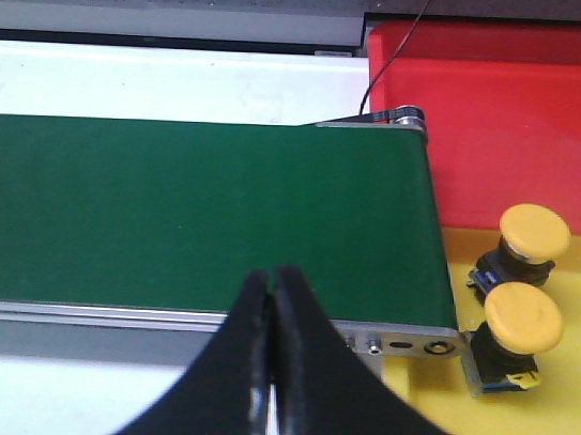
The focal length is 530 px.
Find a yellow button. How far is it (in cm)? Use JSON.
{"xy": [522, 316], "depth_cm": 26.6}
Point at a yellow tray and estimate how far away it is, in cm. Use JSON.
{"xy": [575, 400], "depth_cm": 31.0}
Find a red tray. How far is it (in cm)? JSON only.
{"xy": [517, 97], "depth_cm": 49.5}
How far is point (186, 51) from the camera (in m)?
0.56
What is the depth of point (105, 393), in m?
0.32
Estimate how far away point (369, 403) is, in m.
0.07
